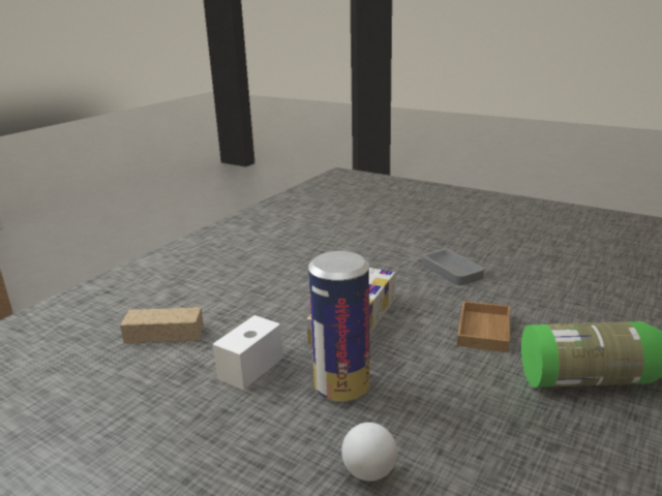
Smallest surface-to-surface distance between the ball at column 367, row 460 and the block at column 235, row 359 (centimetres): 14
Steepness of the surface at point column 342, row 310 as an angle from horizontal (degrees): 90
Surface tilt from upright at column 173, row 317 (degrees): 89
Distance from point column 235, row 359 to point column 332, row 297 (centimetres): 13
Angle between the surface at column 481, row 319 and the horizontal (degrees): 0
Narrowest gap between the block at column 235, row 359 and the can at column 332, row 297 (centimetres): 5
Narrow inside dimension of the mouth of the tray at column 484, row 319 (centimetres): 5
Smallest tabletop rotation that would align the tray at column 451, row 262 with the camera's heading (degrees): 29
